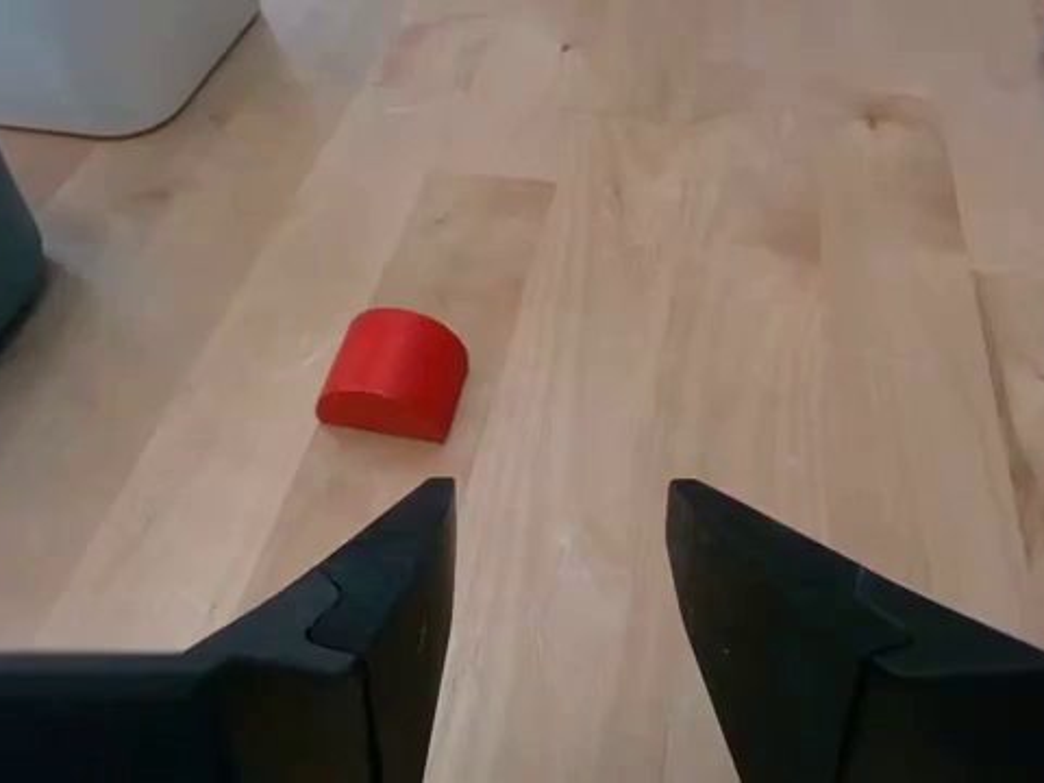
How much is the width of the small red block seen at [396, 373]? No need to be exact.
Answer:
That'd be about 4 cm.
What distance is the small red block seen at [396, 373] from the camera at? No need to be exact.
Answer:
19 cm from the camera.
